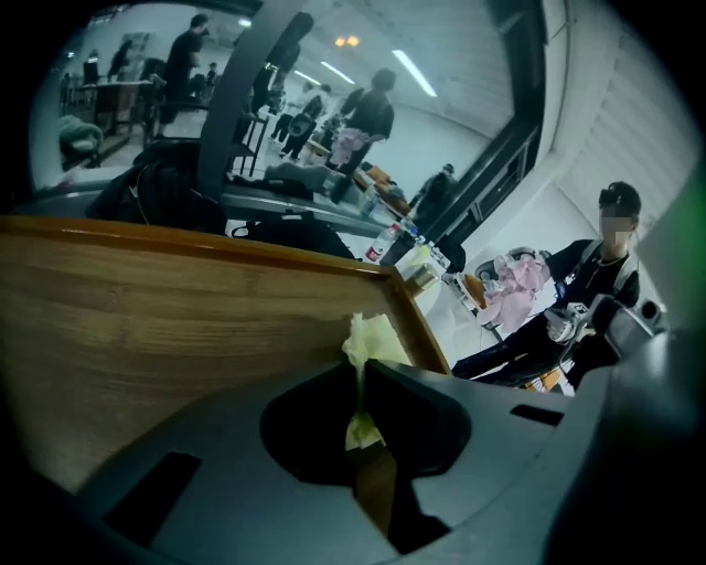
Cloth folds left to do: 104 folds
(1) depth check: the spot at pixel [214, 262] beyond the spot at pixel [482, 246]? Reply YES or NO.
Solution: NO
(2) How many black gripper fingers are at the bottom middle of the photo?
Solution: There are two black gripper fingers.
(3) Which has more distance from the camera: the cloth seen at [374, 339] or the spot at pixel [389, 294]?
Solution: The spot at pixel [389, 294] lies farther out.
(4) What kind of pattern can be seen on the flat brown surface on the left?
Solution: It has a wood grain pattern with streaks running along it.
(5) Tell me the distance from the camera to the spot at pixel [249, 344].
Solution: 0.083 metres from the camera.
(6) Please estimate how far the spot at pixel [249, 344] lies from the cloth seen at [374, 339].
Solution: ~0.078 metres
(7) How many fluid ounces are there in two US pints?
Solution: There are 32 US fluid ounces in two US pints.
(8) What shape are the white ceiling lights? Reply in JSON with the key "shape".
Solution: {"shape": "long thin strip"}
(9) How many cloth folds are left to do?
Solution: There are 104 folds left to do.
